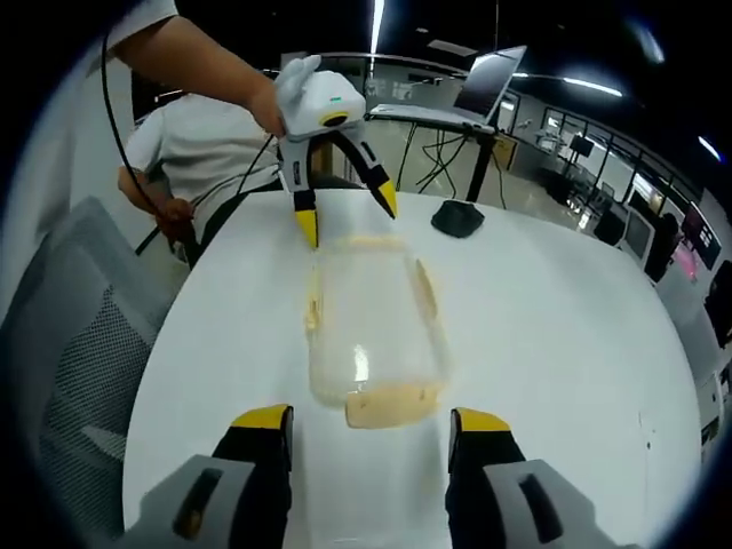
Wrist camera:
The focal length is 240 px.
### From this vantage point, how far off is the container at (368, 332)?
20.4 cm

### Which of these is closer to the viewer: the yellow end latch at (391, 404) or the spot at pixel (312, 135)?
The yellow end latch at (391, 404)

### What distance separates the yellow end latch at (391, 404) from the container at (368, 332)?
6.8 cm

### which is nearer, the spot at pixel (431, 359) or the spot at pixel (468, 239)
The spot at pixel (431, 359)

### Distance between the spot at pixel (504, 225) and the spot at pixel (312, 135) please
34.5 cm

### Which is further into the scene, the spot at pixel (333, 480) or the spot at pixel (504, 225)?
The spot at pixel (504, 225)

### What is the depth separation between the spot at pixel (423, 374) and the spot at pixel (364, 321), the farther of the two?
3.1 cm

